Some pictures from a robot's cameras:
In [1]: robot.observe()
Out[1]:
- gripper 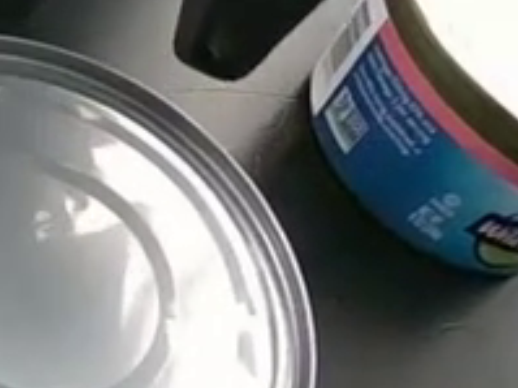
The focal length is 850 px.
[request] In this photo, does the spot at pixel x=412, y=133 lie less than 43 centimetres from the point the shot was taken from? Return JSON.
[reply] {"answer": true}
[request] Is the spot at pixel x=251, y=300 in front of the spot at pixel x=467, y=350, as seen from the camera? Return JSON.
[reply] {"answer": true}
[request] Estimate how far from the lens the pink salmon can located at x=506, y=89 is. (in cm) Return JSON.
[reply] {"answer_cm": 19.5}
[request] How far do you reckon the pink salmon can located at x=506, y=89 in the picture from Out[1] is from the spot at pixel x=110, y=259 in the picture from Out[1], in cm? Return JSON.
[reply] {"answer_cm": 11.0}
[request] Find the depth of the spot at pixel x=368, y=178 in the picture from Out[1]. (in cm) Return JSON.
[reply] {"answer_cm": 20.5}
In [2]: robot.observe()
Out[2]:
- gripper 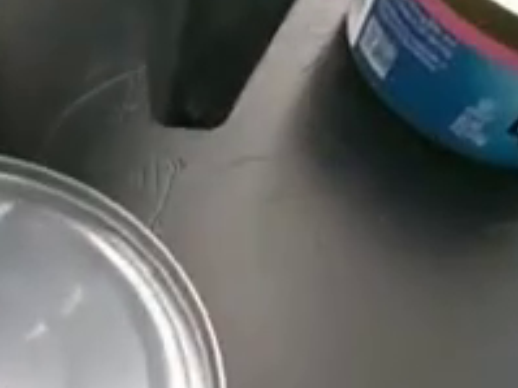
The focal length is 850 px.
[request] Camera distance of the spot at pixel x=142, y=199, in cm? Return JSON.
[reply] {"answer_cm": 18.4}
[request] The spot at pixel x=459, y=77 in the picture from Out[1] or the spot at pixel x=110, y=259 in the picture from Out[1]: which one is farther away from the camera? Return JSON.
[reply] {"answer": "spot at pixel x=459, y=77 in the picture from Out[1]"}
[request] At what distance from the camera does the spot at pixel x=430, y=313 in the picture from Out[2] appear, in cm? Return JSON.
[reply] {"answer_cm": 18.8}
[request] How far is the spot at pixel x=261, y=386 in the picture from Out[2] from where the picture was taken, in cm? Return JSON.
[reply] {"answer_cm": 16.5}
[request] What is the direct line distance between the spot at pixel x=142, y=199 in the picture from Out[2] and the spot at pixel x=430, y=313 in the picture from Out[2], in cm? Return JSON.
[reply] {"answer_cm": 6.7}
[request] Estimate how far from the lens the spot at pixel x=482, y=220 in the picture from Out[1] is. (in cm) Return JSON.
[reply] {"answer_cm": 19.9}
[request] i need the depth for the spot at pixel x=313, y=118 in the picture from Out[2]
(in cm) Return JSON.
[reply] {"answer_cm": 21.5}
